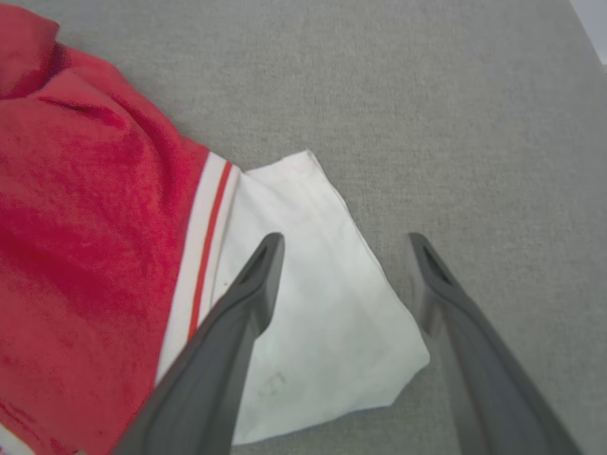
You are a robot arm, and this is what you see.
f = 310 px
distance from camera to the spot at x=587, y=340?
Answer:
Maybe 6.2 in.
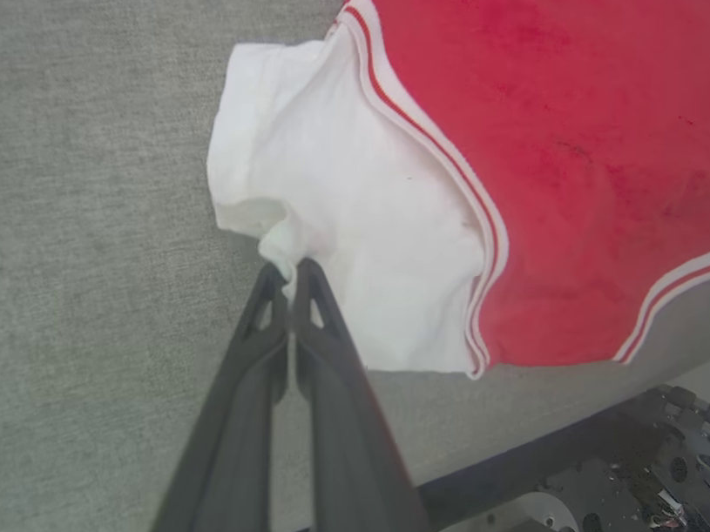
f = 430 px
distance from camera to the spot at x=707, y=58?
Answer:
Maybe 9.5 in.
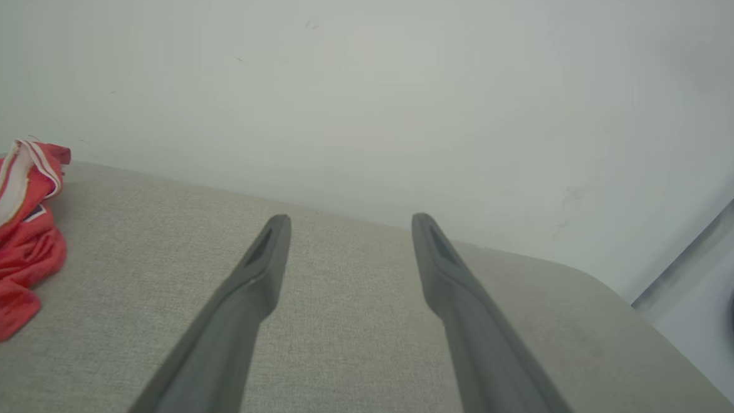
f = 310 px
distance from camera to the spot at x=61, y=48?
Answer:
Maybe 18.7 in.
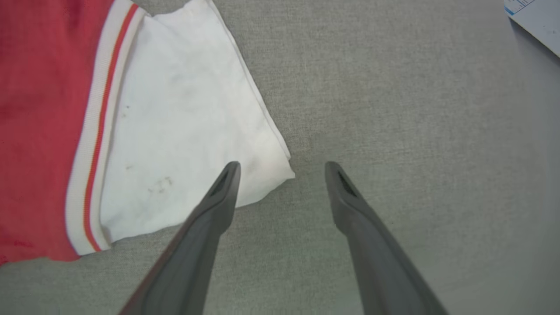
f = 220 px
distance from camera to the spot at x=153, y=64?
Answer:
Maybe 5.2 in.
